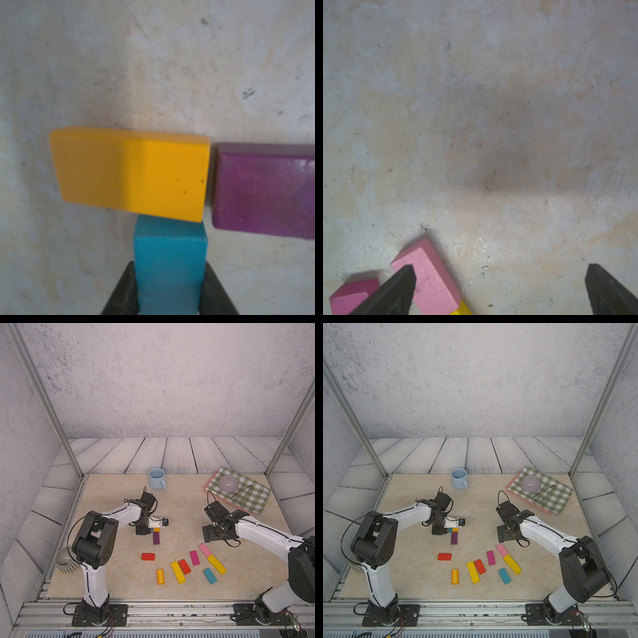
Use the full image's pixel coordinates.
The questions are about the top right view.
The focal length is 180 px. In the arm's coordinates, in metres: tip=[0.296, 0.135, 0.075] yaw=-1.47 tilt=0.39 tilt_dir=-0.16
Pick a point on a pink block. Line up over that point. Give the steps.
Pink block: at (433, 283)
Spot straight below the gripper: (496, 219)
Offset right in the picture ~ -0.050 m
Offset up in the picture ~ -0.042 m
Picture right, in the arm's axes = (cos(yaw), sin(yaw)) = (cos(-1.47), sin(-1.47)) = (0.101, -0.995)
Picture up, in the arm's axes = (-sin(yaw), cos(yaw)) = (0.995, 0.101)
Move = offset right * picture right + offset up * picture up = -0.050 * (0.101, -0.995) + (-0.042) * (0.995, 0.101) = (-0.047, 0.046) m
Goal = tip + move = (0.296, 0.135) + (-0.047, 0.046) = (0.249, 0.181) m
Distance to move = sqrt((-0.047)**2 + 0.046**2) = 0.066 m
Already lined up (within 0.02 m)? 0.066 >= 0.02, so no
